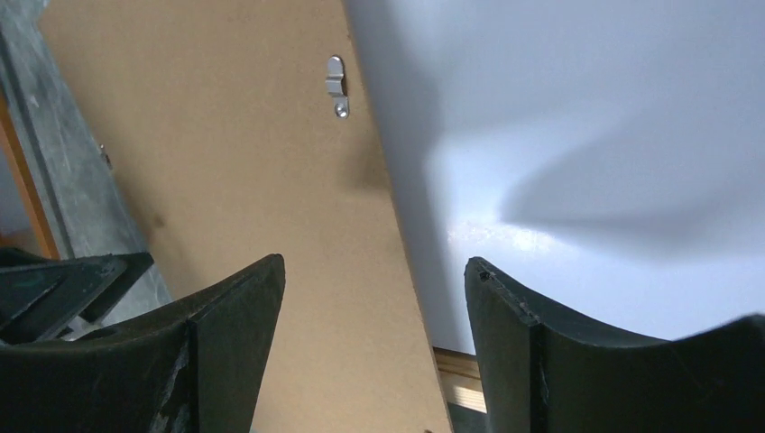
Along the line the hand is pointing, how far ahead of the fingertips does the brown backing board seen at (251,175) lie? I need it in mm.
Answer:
75 mm
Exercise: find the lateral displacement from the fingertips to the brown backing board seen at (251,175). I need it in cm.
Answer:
left: 7.2 cm
